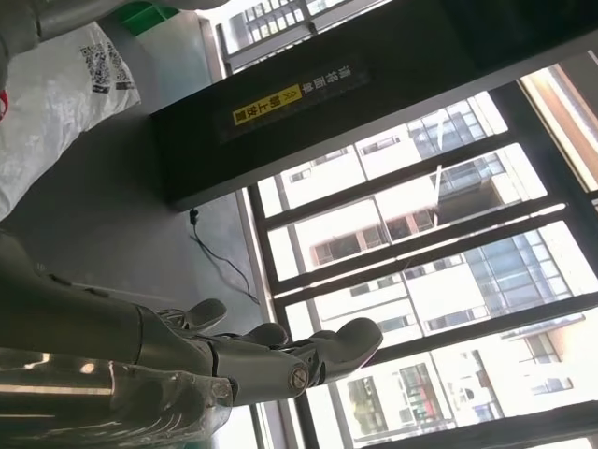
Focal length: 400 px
measured distance the point at column 284, row 79 to the point at column 374, row 228 (metres) = 2.8
the point at column 548, row 412 / the point at column 586, row 63 distance (metres) = 2.2
point-to-point distance the point at column 273, row 166–the point at column 512, row 114 (metres) = 3.0
distance camera to the point at column 512, row 114 (metres) = 3.0
the point at column 273, row 166 camera range (metres) = 0.5
farther object (the point at column 284, row 79 | the point at column 405, row 223) = point at column 405, row 223
